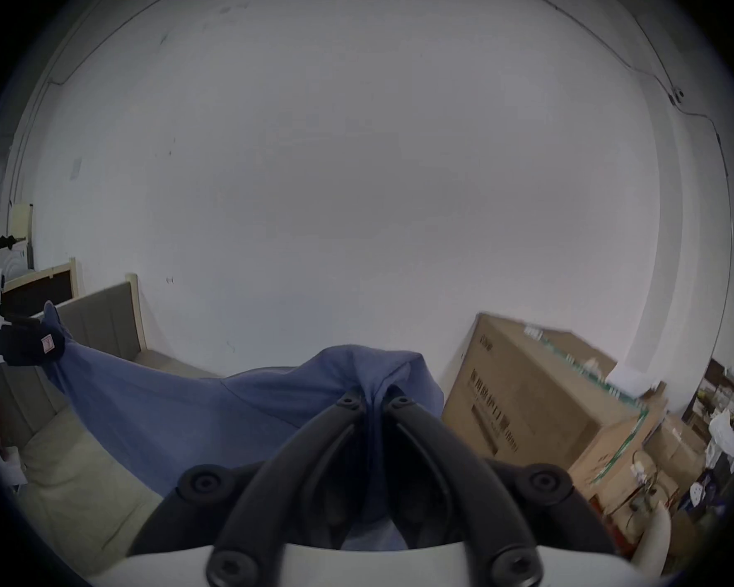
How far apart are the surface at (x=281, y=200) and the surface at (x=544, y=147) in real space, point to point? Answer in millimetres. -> 1009
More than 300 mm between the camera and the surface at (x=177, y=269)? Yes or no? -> Yes.
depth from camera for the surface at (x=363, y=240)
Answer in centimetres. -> 74.6
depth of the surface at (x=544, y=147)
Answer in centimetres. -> 62.3
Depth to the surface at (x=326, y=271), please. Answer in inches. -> 30.4
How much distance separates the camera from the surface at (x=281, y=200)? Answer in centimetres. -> 71.2
